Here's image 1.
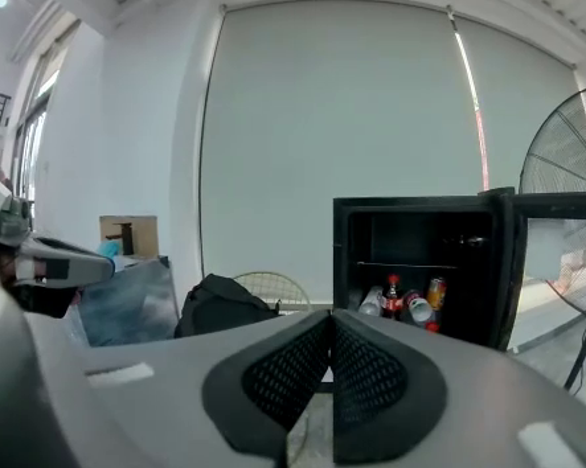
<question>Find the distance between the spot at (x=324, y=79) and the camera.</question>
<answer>Its depth is about 93 centimetres.</answer>
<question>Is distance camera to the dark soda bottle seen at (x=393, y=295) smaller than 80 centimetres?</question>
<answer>Yes</answer>
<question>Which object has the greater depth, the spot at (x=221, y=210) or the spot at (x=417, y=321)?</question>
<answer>The spot at (x=221, y=210) is further away.</answer>
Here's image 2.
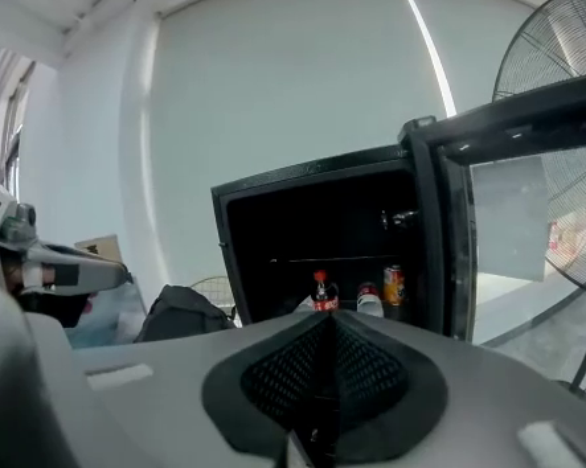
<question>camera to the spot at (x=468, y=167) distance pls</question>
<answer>The camera is 13 centimetres from the spot at (x=468, y=167).</answer>
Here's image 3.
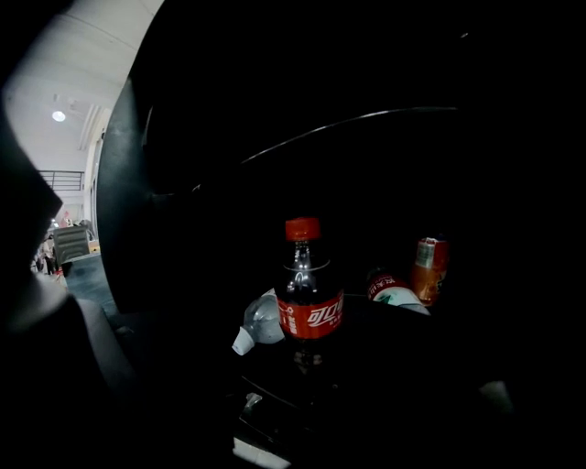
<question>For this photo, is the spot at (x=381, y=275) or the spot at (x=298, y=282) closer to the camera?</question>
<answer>Pretty sure it's the spot at (x=298, y=282).</answer>
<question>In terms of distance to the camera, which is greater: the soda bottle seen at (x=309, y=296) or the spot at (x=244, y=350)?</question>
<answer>The spot at (x=244, y=350) is more distant.</answer>
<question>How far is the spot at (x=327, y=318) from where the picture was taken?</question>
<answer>About 9 centimetres.</answer>
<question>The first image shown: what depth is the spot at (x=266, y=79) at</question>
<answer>Approximately 100 centimetres.</answer>
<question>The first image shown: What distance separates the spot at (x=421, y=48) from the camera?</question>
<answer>It's 76 centimetres away.</answer>
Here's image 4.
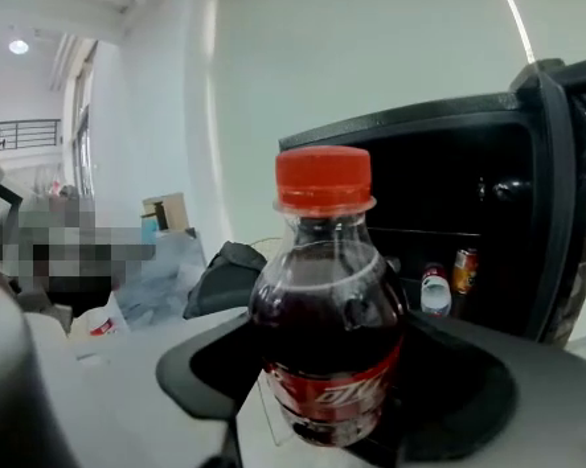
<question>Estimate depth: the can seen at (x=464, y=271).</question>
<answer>Maybe 36 centimetres.</answer>
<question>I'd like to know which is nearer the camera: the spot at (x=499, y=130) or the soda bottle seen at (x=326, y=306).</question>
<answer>Going with the soda bottle seen at (x=326, y=306).</answer>
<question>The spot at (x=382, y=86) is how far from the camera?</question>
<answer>Somewhere near 65 centimetres.</answer>
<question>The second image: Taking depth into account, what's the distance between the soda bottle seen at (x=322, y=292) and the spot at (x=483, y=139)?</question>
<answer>approx 41 centimetres</answer>
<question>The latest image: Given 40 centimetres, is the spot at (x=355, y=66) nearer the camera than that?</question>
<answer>No</answer>
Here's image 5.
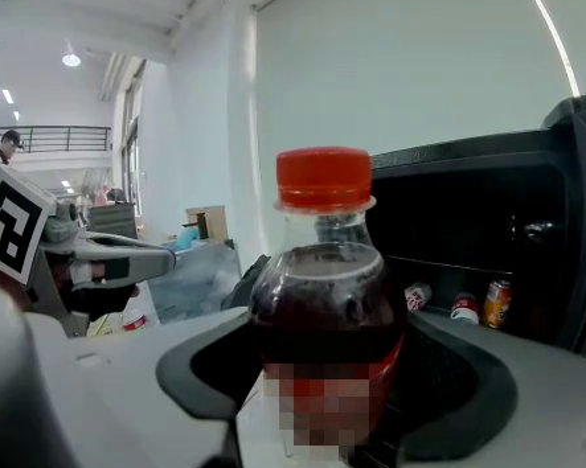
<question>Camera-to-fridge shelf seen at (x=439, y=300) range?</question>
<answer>The fridge shelf seen at (x=439, y=300) sits about 45 centimetres away.</answer>
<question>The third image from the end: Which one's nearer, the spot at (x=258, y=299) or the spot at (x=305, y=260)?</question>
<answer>The spot at (x=305, y=260), I think.</answer>
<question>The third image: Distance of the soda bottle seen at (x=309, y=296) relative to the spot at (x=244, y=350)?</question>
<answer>About 11 centimetres.</answer>
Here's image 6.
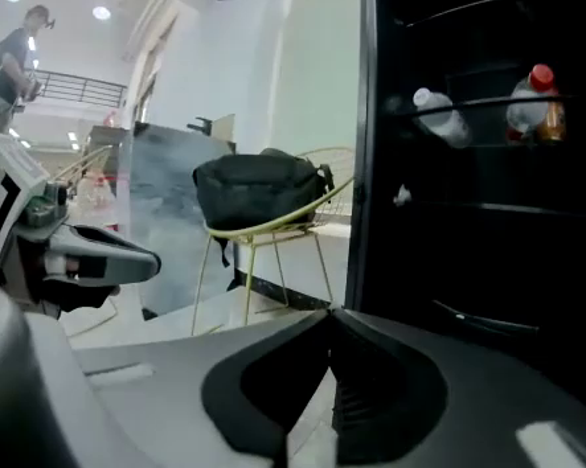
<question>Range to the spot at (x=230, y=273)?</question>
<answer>109 centimetres, roughly.</answer>
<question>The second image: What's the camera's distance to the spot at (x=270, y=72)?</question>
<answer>The depth is 84 centimetres.</answer>
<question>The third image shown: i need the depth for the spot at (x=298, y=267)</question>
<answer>Close to 10 centimetres.</answer>
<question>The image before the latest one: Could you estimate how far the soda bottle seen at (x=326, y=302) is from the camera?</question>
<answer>Estimated at 8 centimetres.</answer>
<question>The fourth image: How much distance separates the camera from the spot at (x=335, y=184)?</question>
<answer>It's about 7 centimetres away.</answer>
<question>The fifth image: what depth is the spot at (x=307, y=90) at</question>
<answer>Roughly 93 centimetres from the viewpoint.</answer>
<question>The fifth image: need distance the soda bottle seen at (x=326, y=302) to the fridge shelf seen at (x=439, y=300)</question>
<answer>Looks like 55 centimetres.</answer>
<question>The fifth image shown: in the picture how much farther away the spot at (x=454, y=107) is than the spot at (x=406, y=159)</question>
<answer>Around 34 centimetres deeper.</answer>
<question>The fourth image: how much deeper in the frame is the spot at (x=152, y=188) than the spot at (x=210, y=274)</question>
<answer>42 centimetres behind.</answer>
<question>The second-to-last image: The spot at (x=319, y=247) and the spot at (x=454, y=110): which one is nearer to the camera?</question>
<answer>The spot at (x=319, y=247) is nearer.</answer>
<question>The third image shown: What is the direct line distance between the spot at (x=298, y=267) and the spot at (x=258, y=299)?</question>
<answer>It comes to 12 centimetres.</answer>
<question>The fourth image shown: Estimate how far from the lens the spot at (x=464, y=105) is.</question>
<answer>It's roughly 12 centimetres from the lens.</answer>
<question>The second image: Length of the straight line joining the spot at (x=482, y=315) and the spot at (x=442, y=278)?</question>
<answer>About 7 centimetres, straight-line.</answer>
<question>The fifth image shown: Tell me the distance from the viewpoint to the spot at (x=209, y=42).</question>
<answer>Estimated at 110 centimetres.</answer>
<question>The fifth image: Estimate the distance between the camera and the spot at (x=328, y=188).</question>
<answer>Approximately 7 centimetres.</answer>
